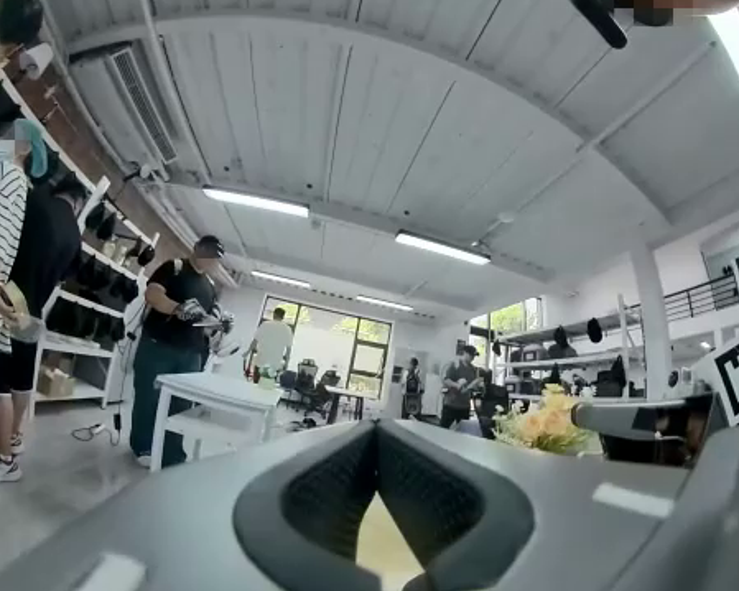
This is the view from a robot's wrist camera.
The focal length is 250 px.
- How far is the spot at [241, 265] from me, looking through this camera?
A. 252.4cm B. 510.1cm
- B
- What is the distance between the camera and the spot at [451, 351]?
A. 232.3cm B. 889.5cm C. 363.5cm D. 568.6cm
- D
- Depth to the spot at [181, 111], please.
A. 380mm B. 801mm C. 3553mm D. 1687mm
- D
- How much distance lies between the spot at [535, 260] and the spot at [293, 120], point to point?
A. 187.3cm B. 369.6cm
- B
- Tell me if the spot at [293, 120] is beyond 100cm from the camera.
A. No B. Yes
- B
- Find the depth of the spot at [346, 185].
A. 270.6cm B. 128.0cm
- A
